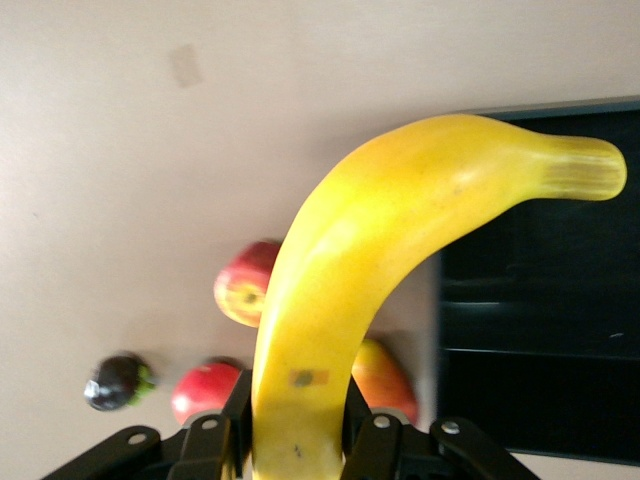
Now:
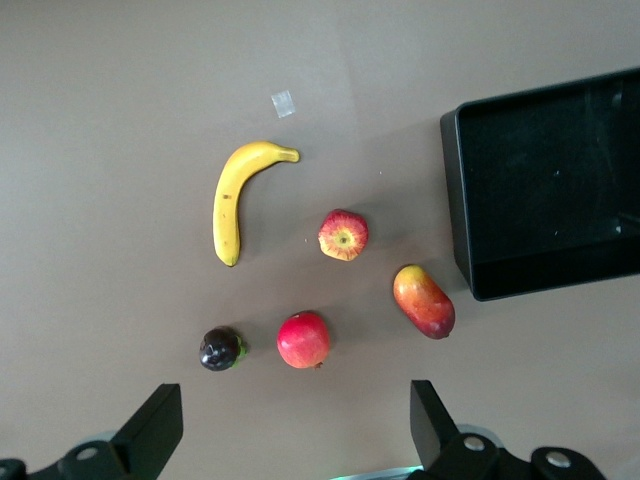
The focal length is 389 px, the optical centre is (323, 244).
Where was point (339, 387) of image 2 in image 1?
hidden
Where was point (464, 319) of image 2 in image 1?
hidden
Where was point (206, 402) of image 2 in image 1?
[119, 422]
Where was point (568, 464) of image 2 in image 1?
on the gripper
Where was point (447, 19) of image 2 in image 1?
out of view
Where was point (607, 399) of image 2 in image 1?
out of view
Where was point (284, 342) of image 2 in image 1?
[178, 401]
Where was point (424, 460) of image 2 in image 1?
on the gripper
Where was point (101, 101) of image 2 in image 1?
out of view
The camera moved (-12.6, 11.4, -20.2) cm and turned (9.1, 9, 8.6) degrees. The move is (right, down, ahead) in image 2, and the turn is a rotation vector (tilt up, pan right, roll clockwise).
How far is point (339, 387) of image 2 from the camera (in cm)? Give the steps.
Same point in image 1: hidden, so can't triangulate
Depth ≈ 64.0 cm
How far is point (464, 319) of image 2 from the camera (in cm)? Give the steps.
Same point in image 1: hidden, so can't triangulate
Depth ≈ 60.0 cm
